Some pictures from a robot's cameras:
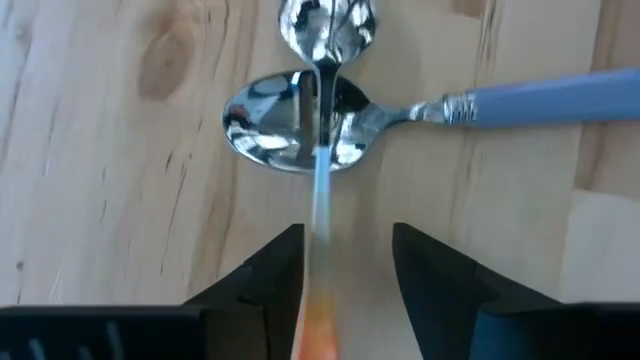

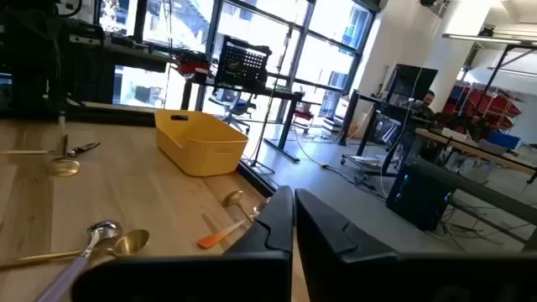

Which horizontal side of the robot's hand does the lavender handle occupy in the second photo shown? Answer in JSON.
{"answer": "left"}
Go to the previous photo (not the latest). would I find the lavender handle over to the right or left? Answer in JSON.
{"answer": "right"}
